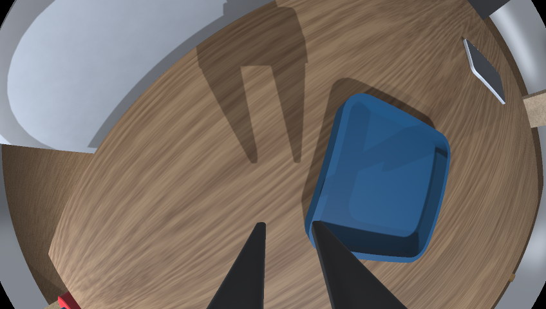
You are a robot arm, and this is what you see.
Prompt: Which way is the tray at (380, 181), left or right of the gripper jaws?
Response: Right

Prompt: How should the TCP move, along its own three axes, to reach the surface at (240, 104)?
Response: Left 1.4 inches, up 2.8 inches, forward 2.4 inches

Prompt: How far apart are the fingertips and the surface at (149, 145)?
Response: ~5.5 inches

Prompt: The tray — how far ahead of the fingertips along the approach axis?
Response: ~1.6 inches

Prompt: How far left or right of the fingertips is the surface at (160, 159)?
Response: Left 4.3 inches

